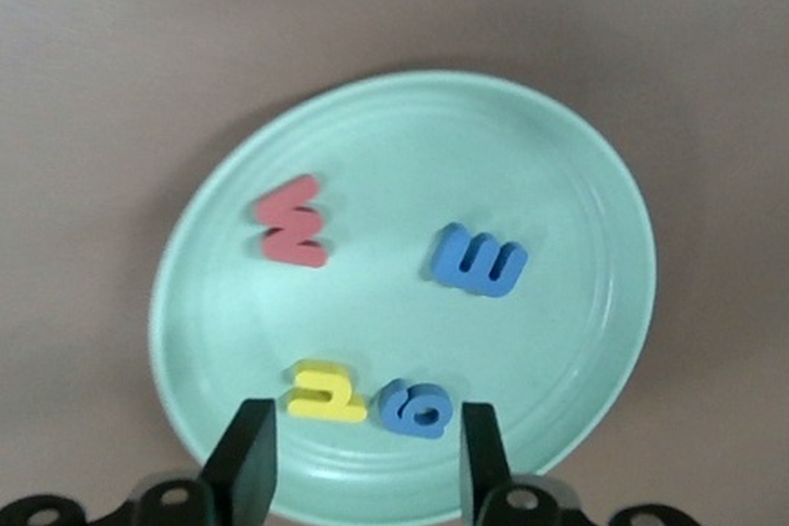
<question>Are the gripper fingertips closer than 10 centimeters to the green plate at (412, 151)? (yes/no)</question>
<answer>No</answer>
